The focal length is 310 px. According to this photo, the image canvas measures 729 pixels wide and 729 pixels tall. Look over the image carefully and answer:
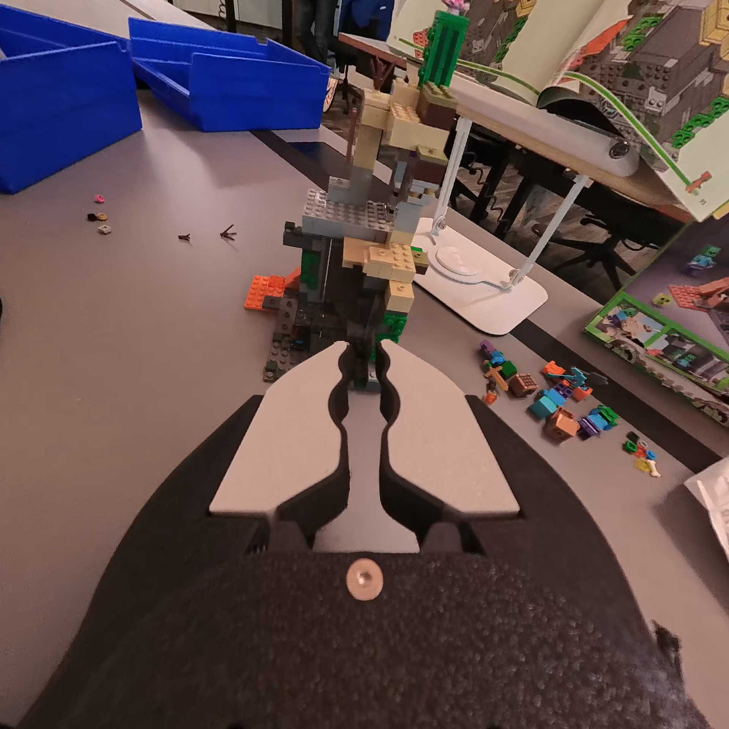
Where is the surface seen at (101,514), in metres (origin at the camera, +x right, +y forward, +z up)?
(-0.143, 0.166, -0.082)

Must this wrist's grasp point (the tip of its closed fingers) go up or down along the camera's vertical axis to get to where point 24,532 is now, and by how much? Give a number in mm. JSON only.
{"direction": "down", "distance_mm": 94}

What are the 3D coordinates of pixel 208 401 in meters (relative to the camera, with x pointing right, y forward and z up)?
(-0.112, 0.221, -0.027)

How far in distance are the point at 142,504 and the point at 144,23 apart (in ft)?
2.664

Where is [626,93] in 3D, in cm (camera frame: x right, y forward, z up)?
(17.2, 20.1, 17.8)

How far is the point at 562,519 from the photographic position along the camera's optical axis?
0.062 metres

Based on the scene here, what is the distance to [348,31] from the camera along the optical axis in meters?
3.425

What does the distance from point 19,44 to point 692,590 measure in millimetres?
946

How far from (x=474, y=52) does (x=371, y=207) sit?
0.191m

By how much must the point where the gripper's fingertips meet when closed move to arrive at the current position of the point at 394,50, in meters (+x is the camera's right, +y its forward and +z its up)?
(0.033, 0.193, 0.338)

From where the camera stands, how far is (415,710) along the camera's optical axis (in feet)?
0.123

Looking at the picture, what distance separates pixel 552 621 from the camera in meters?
0.045

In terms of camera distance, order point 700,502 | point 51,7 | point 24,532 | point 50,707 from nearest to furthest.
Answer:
point 50,707, point 24,532, point 700,502, point 51,7

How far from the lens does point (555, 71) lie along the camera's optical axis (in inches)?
9.91

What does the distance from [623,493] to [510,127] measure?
0.329 meters

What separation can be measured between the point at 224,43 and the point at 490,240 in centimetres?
68.4

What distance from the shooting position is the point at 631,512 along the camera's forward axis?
0.763 feet

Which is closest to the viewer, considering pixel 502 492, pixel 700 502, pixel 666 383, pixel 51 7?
pixel 502 492

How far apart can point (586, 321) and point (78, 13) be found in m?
1.222

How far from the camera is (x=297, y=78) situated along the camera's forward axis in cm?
57.2

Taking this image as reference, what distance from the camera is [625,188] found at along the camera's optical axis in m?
0.245

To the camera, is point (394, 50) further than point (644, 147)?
Yes

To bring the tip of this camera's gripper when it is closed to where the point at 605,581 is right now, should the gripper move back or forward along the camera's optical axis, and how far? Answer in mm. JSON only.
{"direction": "back", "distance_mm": 91}

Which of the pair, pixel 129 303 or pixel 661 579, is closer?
pixel 661 579

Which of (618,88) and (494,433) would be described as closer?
(494,433)

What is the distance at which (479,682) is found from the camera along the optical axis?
0.040 meters

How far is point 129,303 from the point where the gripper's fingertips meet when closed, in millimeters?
239
